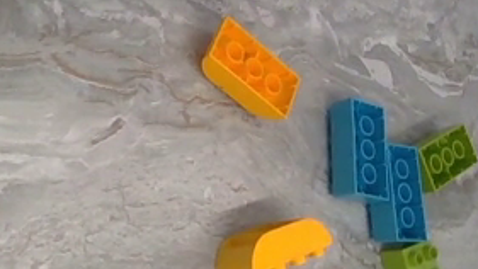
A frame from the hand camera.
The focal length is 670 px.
1. A person faces the camera. To push the blue brick at (356, 121) toward the small orange arched plastic brick at (257, 252), which way should they slide it, their right or left?
right
2. If the arm adds an item to the left end of the row formed by the blue brick at (356, 121) and the small orange arched plastic brick at (257, 252), which one does it go next to, the small orange arched plastic brick at (257, 252) or the blue brick at (356, 121)?
the small orange arched plastic brick
